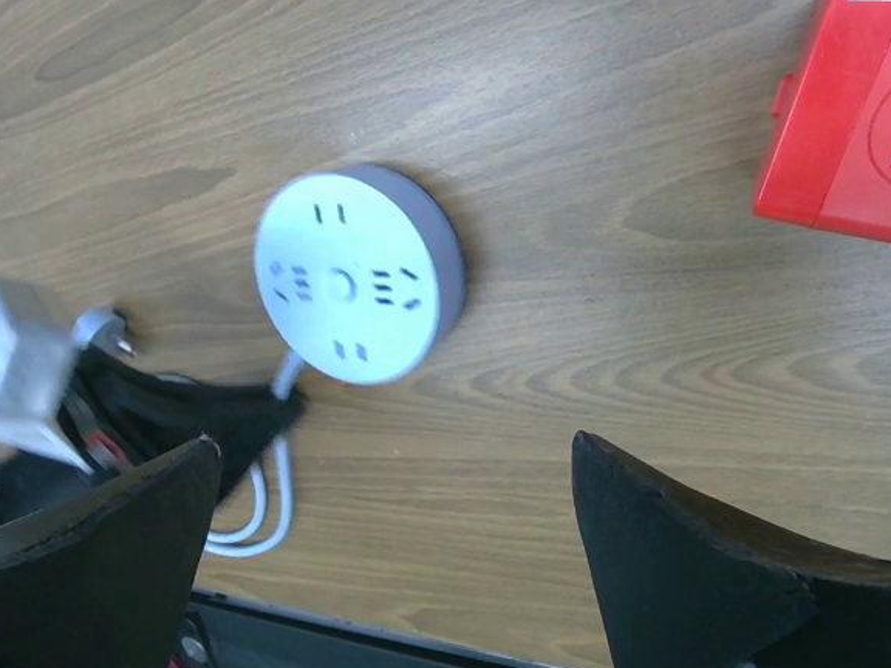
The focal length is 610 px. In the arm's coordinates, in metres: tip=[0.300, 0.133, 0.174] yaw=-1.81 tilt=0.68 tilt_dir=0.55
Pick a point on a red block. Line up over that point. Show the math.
Red block: pixel (845, 135)
Where the gripper would land: (568, 295)
Error right in the picture ≈ 0.082 m
Error up in the picture ≈ 0.068 m
Picture right, in the arm's axes = (cos(yaw), sin(yaw)) = (cos(-1.81), sin(-1.81)) = (-0.237, -0.972)
Picture up, in the arm's axes = (-sin(yaw), cos(yaw)) = (0.972, -0.237)
Move = error right × picture right + error up × picture up = 0.082 × (-0.237, -0.972) + 0.068 × (0.972, -0.237) = (0.047, -0.096) m
New position = tip + move = (0.300, 0.133) + (0.047, -0.096) = (0.347, 0.037) m
Distance to move = √(0.047² + (-0.096)²) = 0.107 m
Lined up before moving (within 0.02 m)? 0.107 ≥ 0.02, so no
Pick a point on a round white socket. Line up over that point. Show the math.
Round white socket: pixel (358, 274)
Where the gripper would land: (568, 295)
Error right in the picture ≈ -0.086 m
Error up in the picture ≈ 0.007 m
Picture right, in the arm's axes = (cos(yaw), sin(yaw)) = (cos(-1.81), sin(-1.81)) = (-0.237, -0.972)
Picture up, in the arm's axes = (-sin(yaw), cos(yaw)) = (0.972, -0.237)
Move = error right × picture right + error up × picture up = -0.086 × (-0.237, -0.972) + 0.007 × (0.972, -0.237) = (0.027, 0.082) m
New position = tip + move = (0.300, 0.133) + (0.027, 0.082) = (0.327, 0.215) m
Distance to move = √(0.027² + 0.082²) = 0.086 m
Lined up before moving (within 0.02 m)? 0.086 ≥ 0.02, so no
